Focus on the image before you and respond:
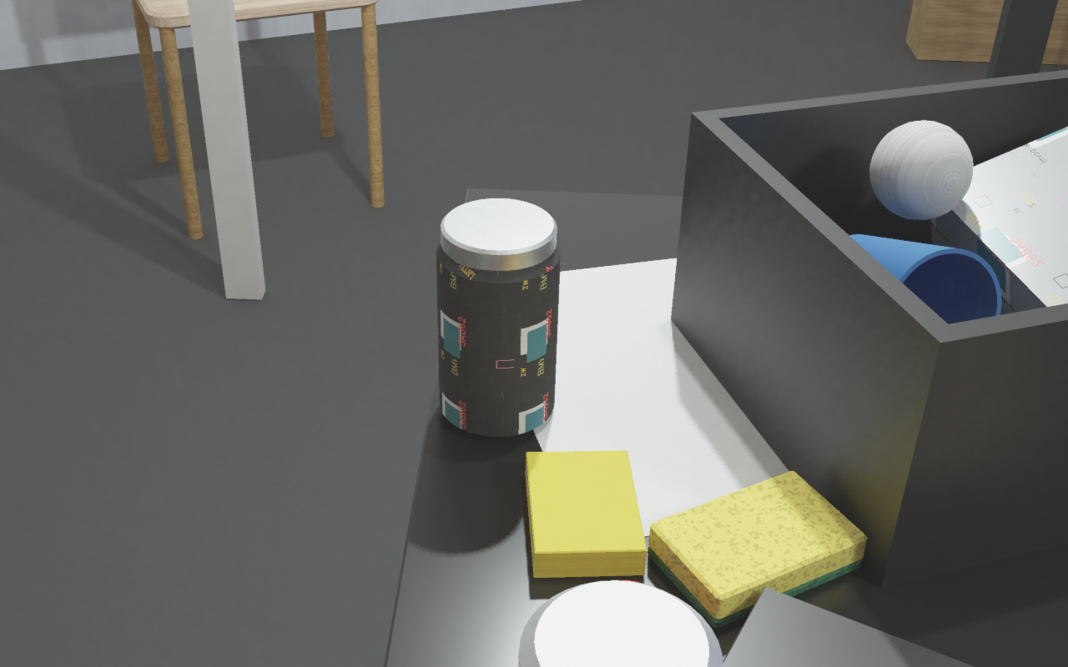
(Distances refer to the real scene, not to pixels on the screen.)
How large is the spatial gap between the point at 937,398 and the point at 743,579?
0.144 meters

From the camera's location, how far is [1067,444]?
0.698m

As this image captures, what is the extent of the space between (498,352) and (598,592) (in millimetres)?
448

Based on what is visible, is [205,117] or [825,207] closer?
[825,207]

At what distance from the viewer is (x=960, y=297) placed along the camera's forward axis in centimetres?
78.0

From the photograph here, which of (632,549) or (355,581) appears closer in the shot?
(632,549)

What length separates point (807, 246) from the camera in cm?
73.4

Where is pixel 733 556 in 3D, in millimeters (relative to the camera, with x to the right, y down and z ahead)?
(112, 126, 698)

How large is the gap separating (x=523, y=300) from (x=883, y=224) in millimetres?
339

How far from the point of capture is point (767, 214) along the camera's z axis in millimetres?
775

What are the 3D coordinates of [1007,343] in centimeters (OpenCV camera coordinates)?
(24.3, 0.5, 63.7)

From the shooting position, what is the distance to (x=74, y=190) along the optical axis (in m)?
2.635

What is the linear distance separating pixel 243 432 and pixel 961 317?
1393 millimetres

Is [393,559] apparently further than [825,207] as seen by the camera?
Yes

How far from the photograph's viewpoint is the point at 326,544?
5.727 feet

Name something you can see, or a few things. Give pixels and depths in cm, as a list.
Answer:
- ball (921,170): 80.6 cm
- box (583,514): 73.0 cm

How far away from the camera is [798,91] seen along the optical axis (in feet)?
10.503

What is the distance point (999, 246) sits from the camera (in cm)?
81.2
